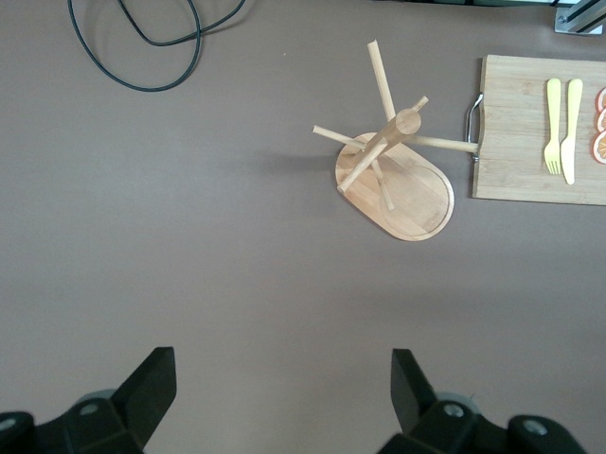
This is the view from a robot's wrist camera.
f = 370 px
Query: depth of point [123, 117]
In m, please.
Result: 0.618
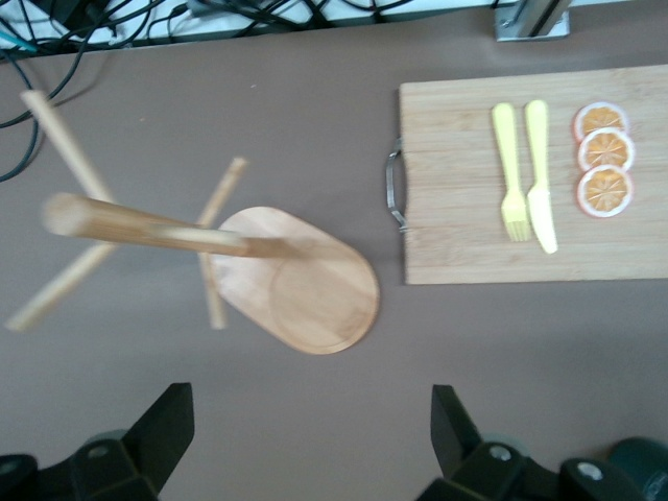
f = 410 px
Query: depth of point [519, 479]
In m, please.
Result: 0.096
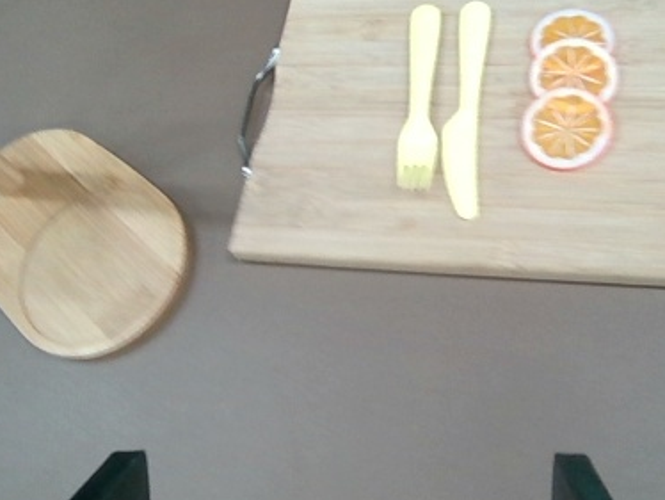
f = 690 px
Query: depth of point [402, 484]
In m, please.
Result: 0.399
